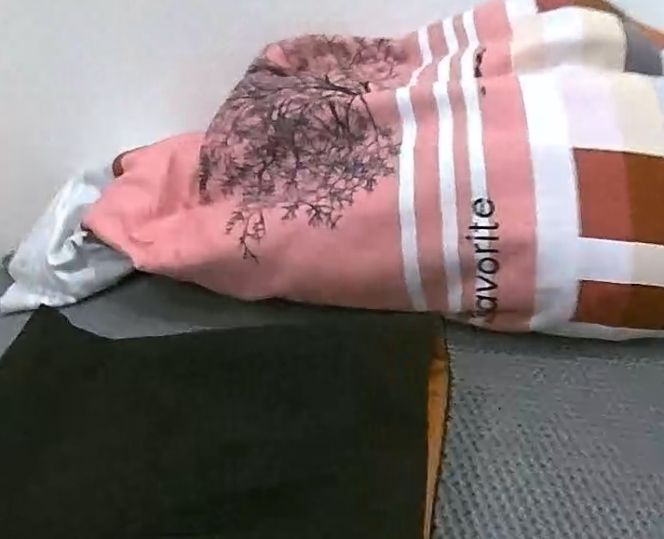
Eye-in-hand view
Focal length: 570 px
Query: distance camera the surface at (249, 491)
Give it in millimetres. No need to be exact.
Result: About 209 mm from the camera.
Query: What is the depth value of the surface at (508, 42)? Give it in millimetres. No need to be exact.
Result: 365 mm.
Query: What distance is the surface at (205, 166) from the camera at? Give it in millimetres. No need to be exact.
Result: That's 417 mm.
Query: Camera distance of the surface at (529, 131)? Give it in millimetres. No need to be exact.
Result: The depth is 304 mm.
Query: I'd like the distance from the camera to the surface at (432, 467). Give it in millimetres. No need to be exact.
Result: Somewhere near 199 mm.
